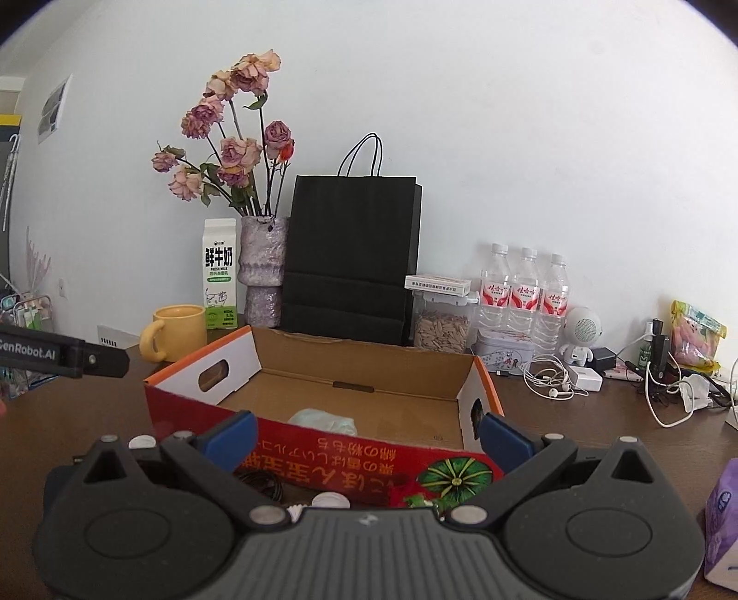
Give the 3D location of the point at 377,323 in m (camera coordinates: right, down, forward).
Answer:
(0.014, -0.018, 0.640)

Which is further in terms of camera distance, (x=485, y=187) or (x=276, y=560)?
(x=485, y=187)

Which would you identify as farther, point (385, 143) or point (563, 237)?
point (385, 143)

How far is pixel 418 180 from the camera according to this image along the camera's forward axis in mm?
661

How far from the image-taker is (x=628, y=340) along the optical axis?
0.613 metres

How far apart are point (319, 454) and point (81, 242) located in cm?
146.3

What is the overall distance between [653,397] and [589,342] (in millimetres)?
182

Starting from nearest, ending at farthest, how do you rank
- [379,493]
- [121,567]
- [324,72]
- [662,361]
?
[121,567], [379,493], [662,361], [324,72]

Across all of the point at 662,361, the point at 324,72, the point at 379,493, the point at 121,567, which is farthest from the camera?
the point at 324,72

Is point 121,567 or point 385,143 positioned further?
point 385,143

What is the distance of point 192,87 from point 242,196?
532mm

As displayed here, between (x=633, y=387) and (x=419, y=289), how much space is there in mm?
484

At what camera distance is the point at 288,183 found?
731 mm

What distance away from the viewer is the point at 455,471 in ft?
0.770

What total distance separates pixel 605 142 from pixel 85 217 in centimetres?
172.8

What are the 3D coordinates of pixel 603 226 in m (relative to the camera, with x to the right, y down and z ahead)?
(0.491, -0.225, 0.576)

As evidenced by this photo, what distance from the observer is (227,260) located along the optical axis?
651mm

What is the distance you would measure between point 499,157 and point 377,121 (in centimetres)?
27.2

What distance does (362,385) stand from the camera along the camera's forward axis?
18.66 inches

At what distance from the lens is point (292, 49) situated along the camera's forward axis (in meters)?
0.636

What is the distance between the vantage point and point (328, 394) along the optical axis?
45.0 cm

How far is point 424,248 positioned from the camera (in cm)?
69.5

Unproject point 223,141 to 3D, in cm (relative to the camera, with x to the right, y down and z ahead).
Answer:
(-27.3, -35.8, 52.7)
